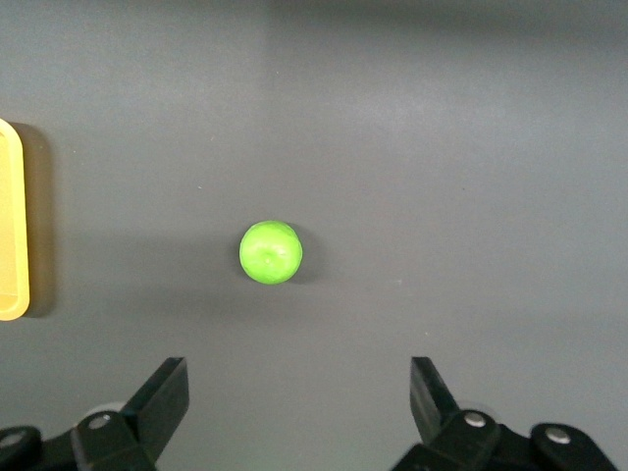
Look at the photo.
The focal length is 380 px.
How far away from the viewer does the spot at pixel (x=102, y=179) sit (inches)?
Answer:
About 19.3 inches from the camera.
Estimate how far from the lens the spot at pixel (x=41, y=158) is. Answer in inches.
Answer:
Approximately 19.1 inches.
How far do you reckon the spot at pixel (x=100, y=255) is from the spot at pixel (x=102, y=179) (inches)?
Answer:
Approximately 4.1 inches.
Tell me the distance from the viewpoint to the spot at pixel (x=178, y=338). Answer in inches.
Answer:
That's 21.2 inches.
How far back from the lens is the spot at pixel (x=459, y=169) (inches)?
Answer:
18.9 inches, roughly.
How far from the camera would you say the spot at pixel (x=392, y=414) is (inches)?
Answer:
Estimated at 22.1 inches.
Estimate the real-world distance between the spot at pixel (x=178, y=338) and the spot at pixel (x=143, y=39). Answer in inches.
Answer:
About 15.4 inches apart.
